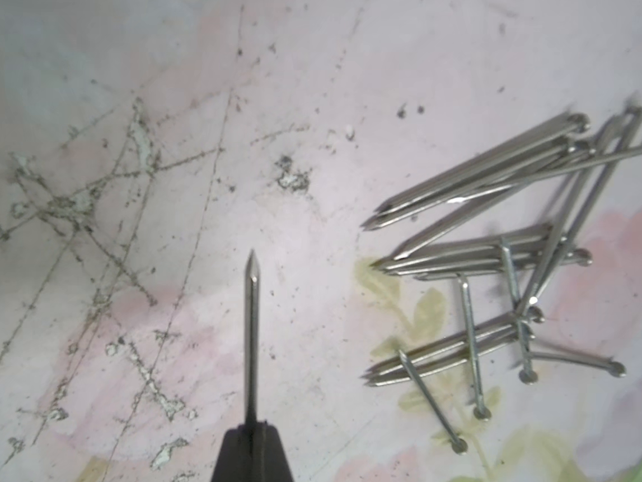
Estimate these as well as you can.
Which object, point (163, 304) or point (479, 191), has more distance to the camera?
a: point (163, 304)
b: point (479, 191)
b
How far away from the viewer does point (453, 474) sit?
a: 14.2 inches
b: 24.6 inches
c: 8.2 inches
c
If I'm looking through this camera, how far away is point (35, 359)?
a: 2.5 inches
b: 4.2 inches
b
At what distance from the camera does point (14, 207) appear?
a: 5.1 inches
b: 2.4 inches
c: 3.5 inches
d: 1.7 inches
c
